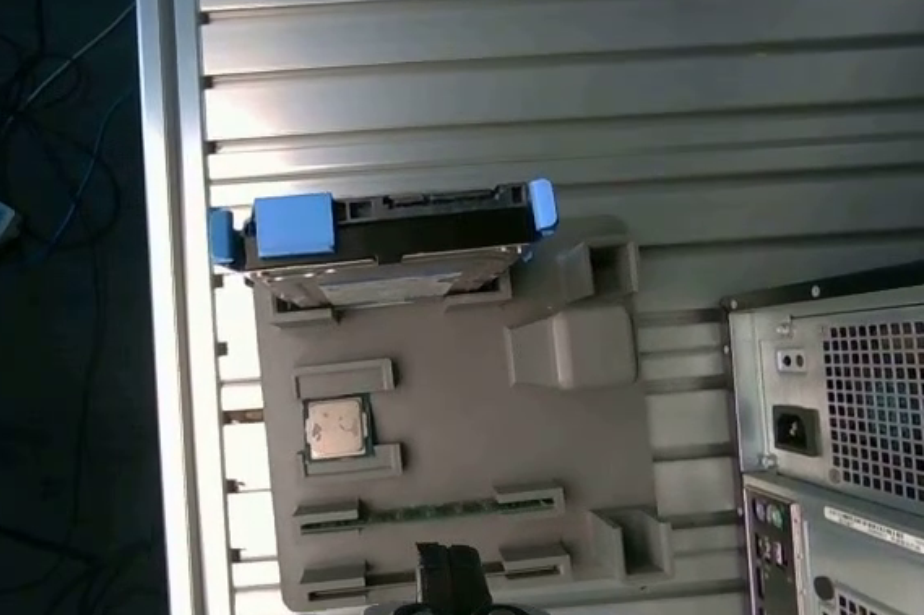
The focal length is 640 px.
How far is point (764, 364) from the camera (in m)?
0.36
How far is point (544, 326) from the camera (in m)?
0.25
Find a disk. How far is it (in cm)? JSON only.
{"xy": [372, 231], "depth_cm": 22.1}
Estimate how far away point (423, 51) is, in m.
0.38
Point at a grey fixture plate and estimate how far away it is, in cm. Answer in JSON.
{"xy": [439, 468], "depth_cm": 36.4}
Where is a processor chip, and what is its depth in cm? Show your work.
Pixel: (338, 429)
Edges: (304, 432), (375, 424)
Size in pixels = √((375 − 304)² + (432 − 424)²) = 71 px
Real size ≈ 3.9 cm
Depth = focal length × real size / size in pixels = 640 × 3.9 / 71 = 35.2 cm
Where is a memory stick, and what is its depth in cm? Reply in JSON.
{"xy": [427, 508], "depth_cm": 36.0}
